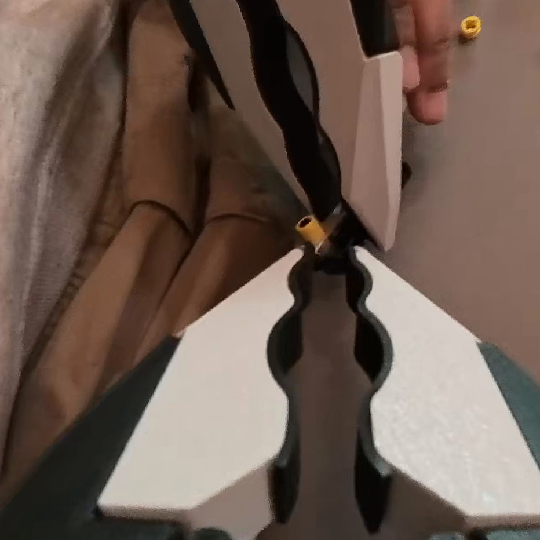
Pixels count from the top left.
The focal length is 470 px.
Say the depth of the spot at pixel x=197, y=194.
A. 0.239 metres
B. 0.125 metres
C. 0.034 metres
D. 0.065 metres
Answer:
A.
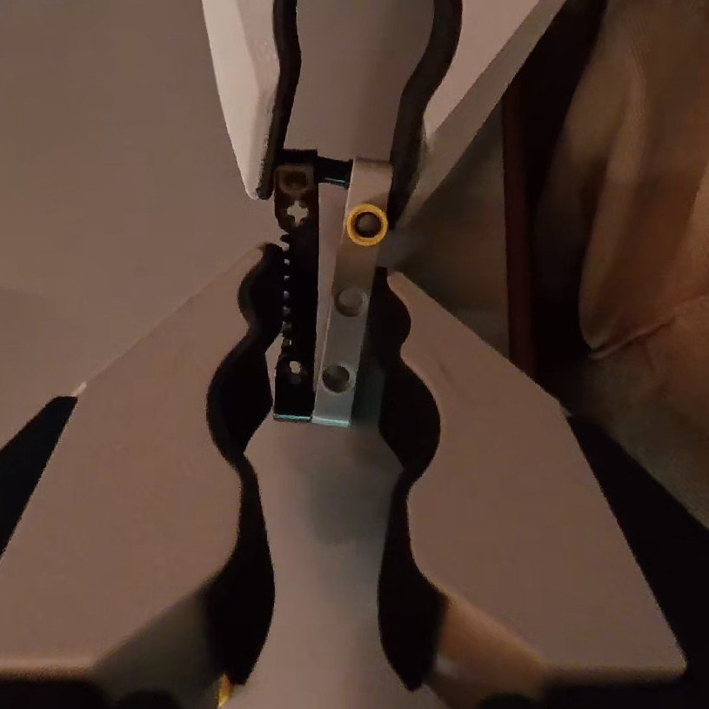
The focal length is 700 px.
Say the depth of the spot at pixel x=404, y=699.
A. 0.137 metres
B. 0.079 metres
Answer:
A.
